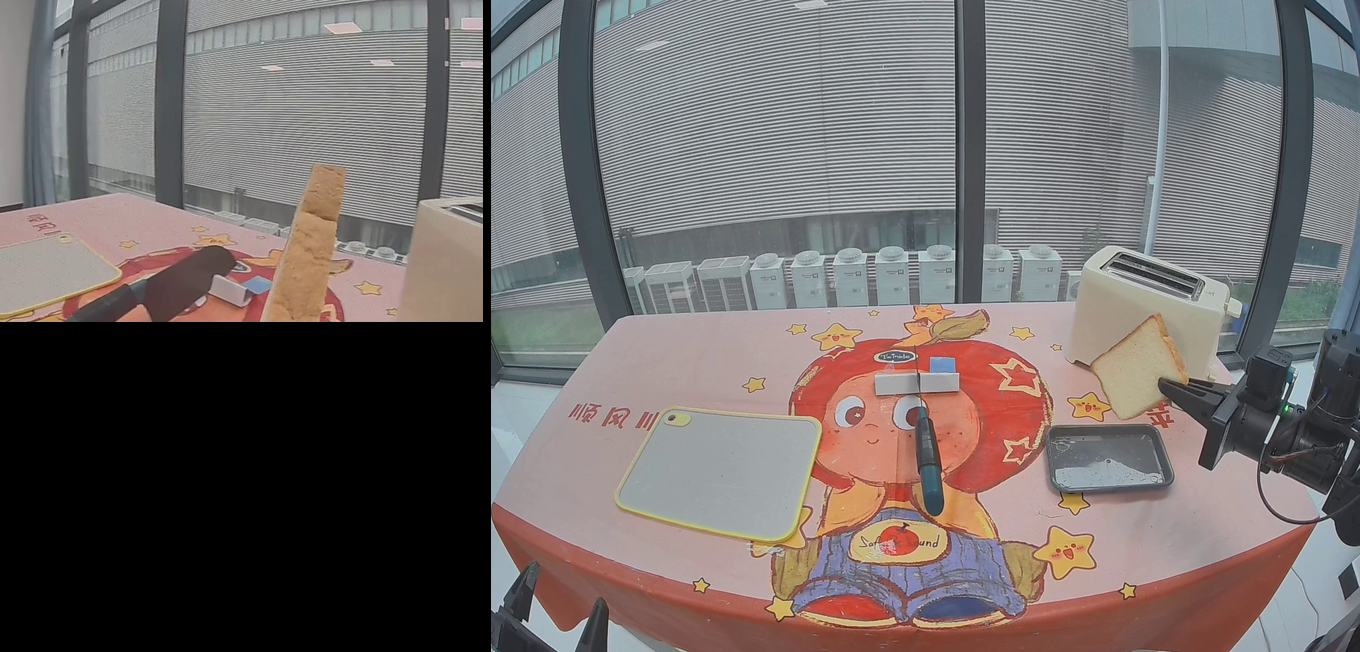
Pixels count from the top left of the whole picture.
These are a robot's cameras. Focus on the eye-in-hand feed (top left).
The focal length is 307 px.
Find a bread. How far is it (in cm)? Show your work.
Location: (303, 281)
Edge pixels: (272, 279), (327, 290)
Size in the image = sqrt((327 - 272)^2 + (290 - 279)^2) = 56 px
True size: about 1.6 cm
Depth = focal length * true size / size in the image = 307 * 1.6 / 56 = 8.8 cm
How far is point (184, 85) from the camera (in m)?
1.83
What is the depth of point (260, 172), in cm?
158.2
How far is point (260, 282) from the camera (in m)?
0.43
